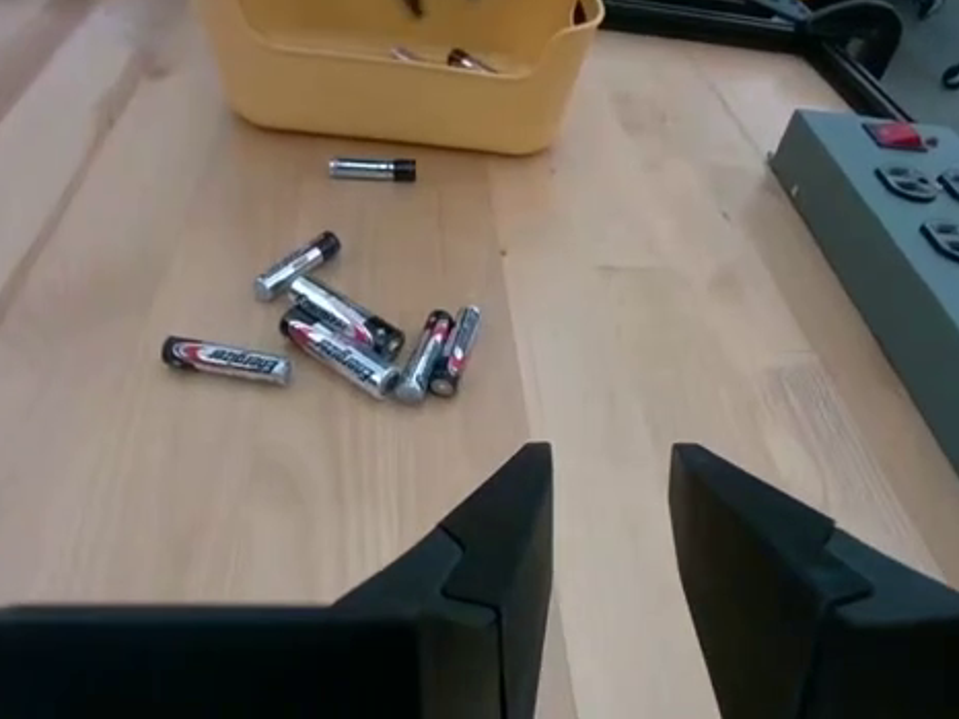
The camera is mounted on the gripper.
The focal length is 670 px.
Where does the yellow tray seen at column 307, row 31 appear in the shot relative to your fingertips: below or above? above
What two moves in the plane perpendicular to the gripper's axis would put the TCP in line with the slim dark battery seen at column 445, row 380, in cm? left: 5.0 cm; down: 3.9 cm
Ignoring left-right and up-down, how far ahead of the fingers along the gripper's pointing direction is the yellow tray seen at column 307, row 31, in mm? ~360 mm
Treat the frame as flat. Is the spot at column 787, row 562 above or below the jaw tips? below
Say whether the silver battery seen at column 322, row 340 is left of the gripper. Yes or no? yes
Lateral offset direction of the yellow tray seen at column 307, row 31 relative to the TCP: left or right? left
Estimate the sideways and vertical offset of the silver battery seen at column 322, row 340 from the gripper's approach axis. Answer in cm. left: 9.5 cm; down: 2.5 cm
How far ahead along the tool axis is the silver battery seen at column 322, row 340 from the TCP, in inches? ~5.2 in
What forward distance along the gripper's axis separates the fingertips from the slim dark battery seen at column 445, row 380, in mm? ~129 mm
